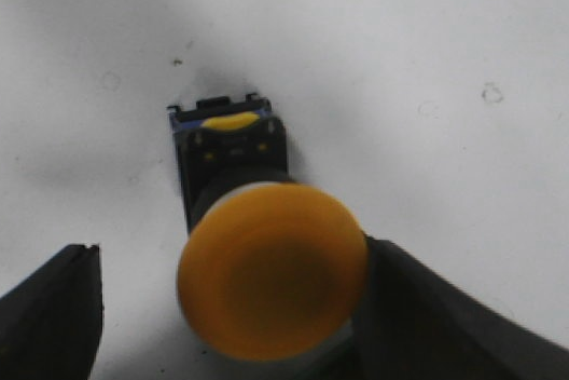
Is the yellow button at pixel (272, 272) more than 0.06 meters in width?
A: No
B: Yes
A: No

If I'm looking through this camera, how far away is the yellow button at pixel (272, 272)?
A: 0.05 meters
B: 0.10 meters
B: 0.10 meters

